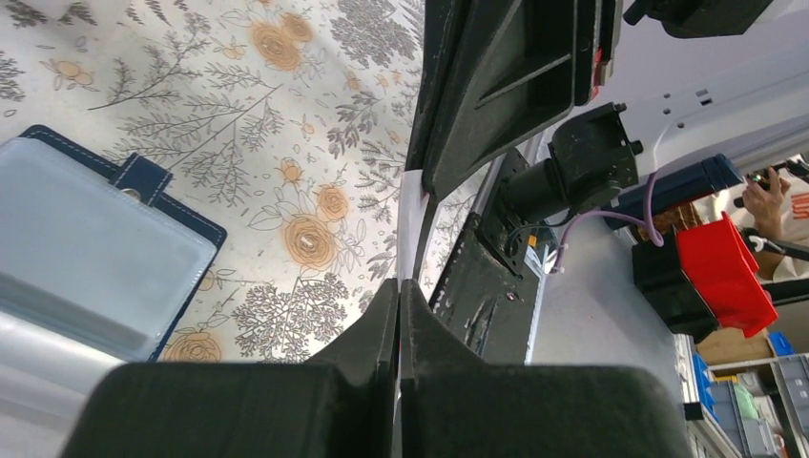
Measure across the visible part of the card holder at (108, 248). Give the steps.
Real size ≈ 8.3 cm
Opposite edges: (57, 331), (125, 162)
Apparent size = sqrt((125 - 57)^2 + (331 - 162)^2) = 182 px
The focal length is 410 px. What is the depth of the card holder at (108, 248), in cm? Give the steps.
Depth = focal length * real size / apparent size = 410 * 8.3 / 182 = 18.7 cm
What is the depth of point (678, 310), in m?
0.70
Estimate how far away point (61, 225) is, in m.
0.18
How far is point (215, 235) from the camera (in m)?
0.24
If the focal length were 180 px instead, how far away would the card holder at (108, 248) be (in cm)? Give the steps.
Depth = focal length * real size / apparent size = 180 * 8.3 / 182 = 8.2 cm
